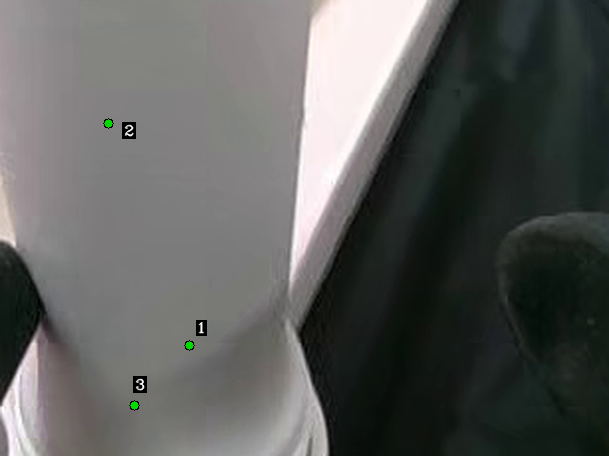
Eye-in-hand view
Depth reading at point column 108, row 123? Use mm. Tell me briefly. Close to 73mm.
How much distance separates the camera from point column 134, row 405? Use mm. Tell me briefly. Estimated at 96mm.
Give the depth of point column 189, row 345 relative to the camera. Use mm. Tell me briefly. Roughly 93mm from the viewpoint.
